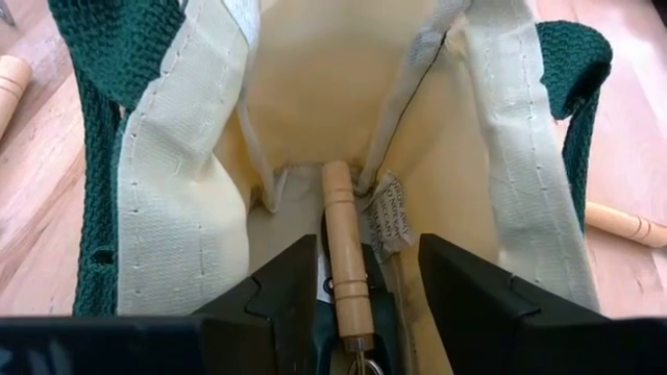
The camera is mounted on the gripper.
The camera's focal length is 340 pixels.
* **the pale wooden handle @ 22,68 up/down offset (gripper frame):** Up 2.1 inches.
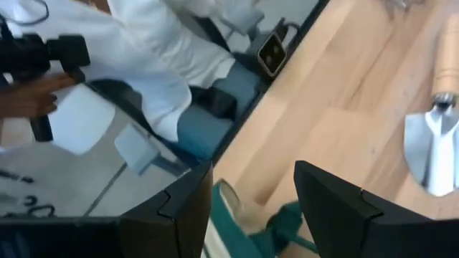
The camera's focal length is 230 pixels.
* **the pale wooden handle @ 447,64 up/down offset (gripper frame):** Up 1.6 inches.
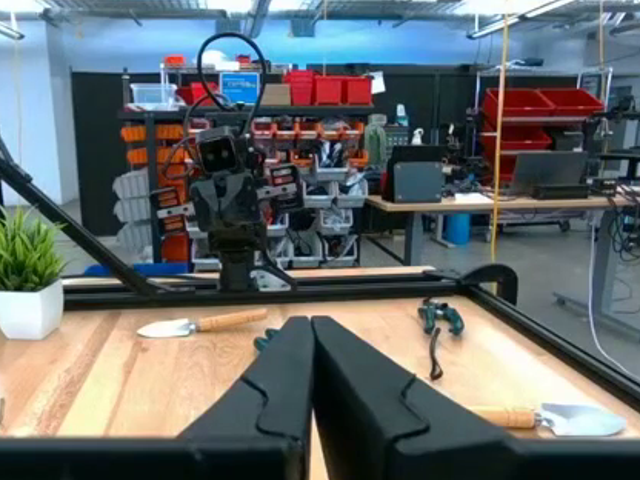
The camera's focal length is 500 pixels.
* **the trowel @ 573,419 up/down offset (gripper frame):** Down 9.4 inches.
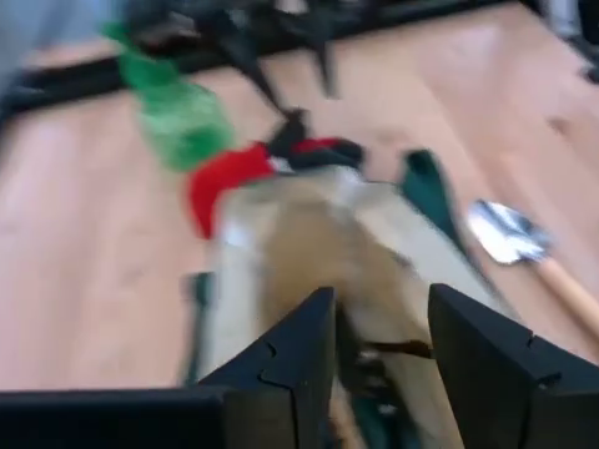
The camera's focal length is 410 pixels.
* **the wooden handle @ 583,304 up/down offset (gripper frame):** Down 3.6 inches.
